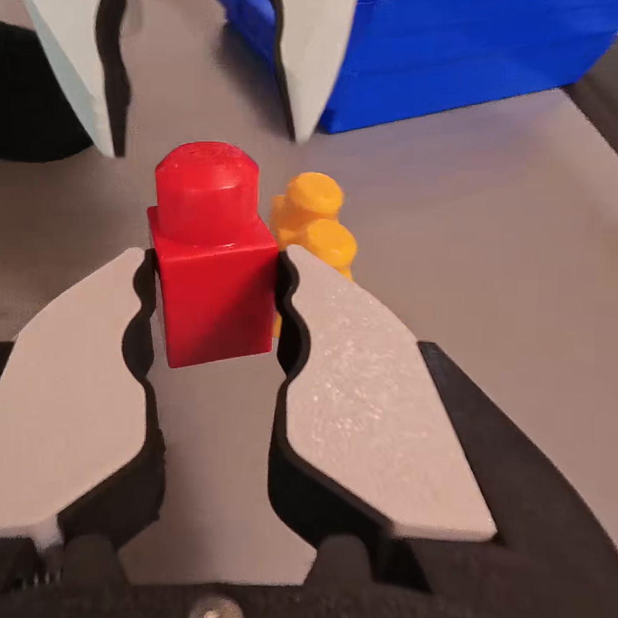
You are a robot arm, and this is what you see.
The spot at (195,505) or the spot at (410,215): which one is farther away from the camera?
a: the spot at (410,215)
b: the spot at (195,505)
a: the spot at (410,215)
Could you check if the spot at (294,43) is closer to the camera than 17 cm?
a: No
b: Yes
b: Yes
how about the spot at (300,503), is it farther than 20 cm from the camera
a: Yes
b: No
b: No
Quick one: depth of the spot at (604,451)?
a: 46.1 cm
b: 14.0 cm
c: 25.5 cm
c: 25.5 cm
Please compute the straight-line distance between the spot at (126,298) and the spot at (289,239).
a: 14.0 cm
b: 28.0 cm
a: 14.0 cm
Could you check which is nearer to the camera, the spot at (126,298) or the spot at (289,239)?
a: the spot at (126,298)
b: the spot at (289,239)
a: the spot at (126,298)
